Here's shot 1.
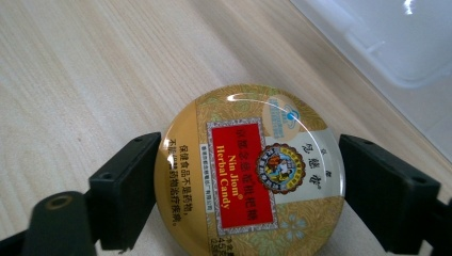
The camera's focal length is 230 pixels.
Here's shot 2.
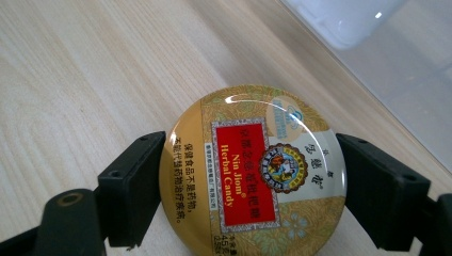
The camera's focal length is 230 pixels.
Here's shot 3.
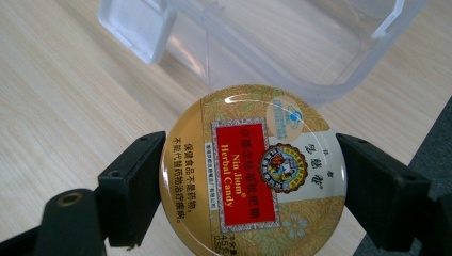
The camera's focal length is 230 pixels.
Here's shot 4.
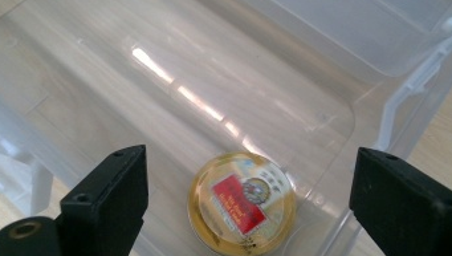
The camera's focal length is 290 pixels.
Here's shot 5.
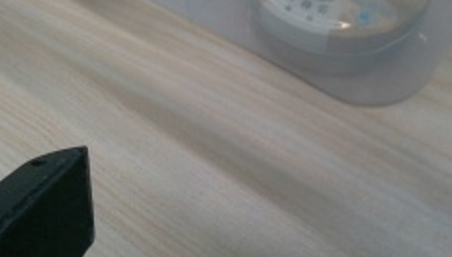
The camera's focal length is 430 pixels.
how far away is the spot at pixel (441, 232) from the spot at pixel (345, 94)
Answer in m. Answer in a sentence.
Going straight from the spot at pixel (345, 94) to the spot at pixel (441, 232) covers 0.058 m.
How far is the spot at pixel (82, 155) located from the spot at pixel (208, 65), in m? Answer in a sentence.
distance from the spot at pixel (82, 155) to the spot at pixel (208, 65) is roughly 0.089 m
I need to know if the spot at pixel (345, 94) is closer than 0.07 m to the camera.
Nope
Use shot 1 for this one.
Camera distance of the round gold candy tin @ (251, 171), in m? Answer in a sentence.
The round gold candy tin @ (251, 171) sits 0.084 m from the camera.
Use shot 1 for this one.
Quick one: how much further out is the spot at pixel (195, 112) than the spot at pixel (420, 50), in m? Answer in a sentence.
The range offset of the spot at pixel (195, 112) beyond the spot at pixel (420, 50) is 0.031 m.
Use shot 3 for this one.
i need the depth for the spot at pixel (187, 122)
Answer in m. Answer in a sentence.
Looking through the camera, the spot at pixel (187, 122) is about 0.083 m away.
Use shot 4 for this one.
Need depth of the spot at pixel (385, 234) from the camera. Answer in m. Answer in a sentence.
The range from the camera to the spot at pixel (385, 234) is 0.080 m.
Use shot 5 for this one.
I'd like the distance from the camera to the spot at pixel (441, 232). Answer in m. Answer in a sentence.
The z-distance from the camera to the spot at pixel (441, 232) is 0.137 m.
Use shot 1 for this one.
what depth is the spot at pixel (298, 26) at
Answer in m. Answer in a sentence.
Looking through the camera, the spot at pixel (298, 26) is about 0.129 m away.
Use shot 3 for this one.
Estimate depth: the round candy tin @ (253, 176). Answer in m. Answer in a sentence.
The camera is separated from the round candy tin @ (253, 176) by 0.078 m.
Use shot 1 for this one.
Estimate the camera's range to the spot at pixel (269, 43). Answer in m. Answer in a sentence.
The depth of the spot at pixel (269, 43) is 0.126 m.
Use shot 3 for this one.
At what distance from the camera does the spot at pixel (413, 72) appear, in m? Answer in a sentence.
The distance from the camera to the spot at pixel (413, 72) is 0.266 m.
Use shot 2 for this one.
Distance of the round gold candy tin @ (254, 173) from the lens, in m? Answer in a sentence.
The round gold candy tin @ (254, 173) has a depth from the camera of 0.077 m.
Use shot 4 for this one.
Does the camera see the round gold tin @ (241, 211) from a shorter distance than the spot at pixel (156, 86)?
Yep
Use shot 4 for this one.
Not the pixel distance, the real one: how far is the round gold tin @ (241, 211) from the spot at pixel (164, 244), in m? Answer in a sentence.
Measured point to point, the round gold tin @ (241, 211) and the spot at pixel (164, 244) are 0.063 m apart.
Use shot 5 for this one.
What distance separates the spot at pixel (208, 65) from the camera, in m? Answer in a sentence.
In camera coordinates, the spot at pixel (208, 65) has a depth of 0.168 m.
